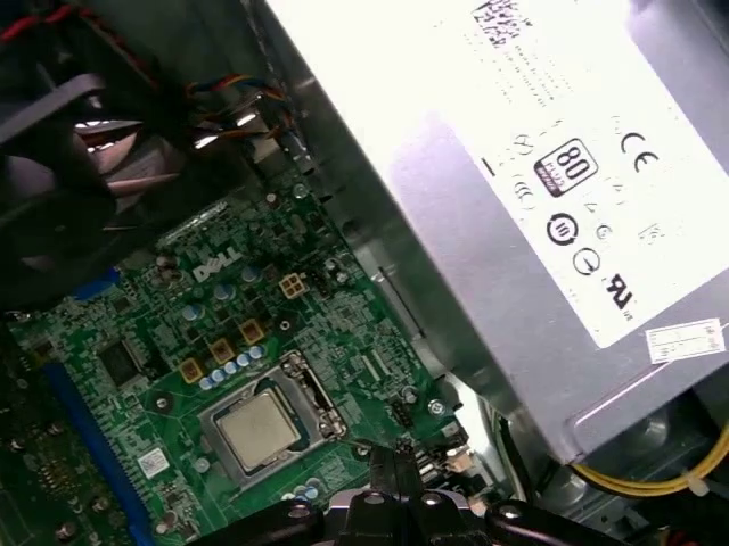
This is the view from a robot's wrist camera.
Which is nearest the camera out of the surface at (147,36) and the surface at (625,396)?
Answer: The surface at (625,396)
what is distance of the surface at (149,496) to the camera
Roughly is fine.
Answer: 229 millimeters
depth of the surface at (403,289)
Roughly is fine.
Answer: 205 millimeters
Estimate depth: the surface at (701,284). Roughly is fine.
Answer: 92 millimeters
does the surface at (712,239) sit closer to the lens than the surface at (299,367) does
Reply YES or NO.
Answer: YES
